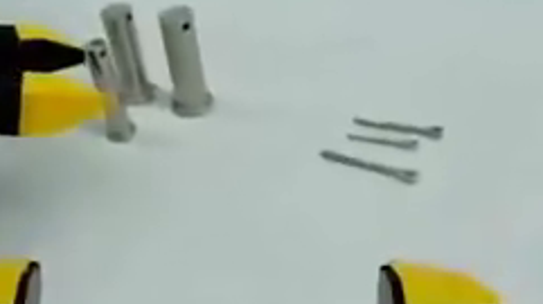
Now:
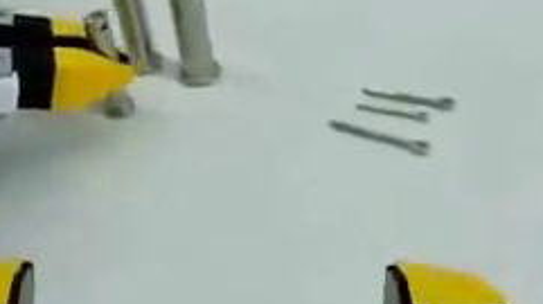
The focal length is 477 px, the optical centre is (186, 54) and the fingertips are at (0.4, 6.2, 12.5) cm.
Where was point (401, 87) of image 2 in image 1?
[391, 117]
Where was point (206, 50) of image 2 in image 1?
[198, 81]
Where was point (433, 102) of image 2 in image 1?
[423, 131]
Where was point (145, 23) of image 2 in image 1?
[138, 55]
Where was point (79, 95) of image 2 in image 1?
[49, 122]
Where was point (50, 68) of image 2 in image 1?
[17, 93]
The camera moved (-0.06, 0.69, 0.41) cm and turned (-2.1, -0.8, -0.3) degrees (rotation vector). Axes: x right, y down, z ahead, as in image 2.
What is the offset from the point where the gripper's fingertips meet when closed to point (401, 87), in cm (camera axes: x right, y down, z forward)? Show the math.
In image 1: (391, 117)
Lens distortion: too large to triangulate
Depth by eye ≈ 24.9 cm
Right of the camera ≈ 12.1 cm
Down from the camera ≈ 1.8 cm
Offset = (right, down, depth) - fingertips = (12.1, 1.8, 24.9) - (0.4, 6.2, 12.5) = (11.7, -4.4, 12.4) cm
If I closed now, would that point be between the fingertips? no
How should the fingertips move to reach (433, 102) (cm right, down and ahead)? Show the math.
In image 1: (423, 131)
Lens distortion: too large to triangulate
Depth by eye ≈ 23.3 cm
Right of the camera ≈ 13.4 cm
Down from the camera ≈ 2.6 cm
Offset = (right, down, depth) - fingertips = (13.4, 2.6, 23.3) - (0.4, 6.2, 12.5) = (13.0, -3.6, 10.8) cm
If I closed now, would that point be between the fingertips? no
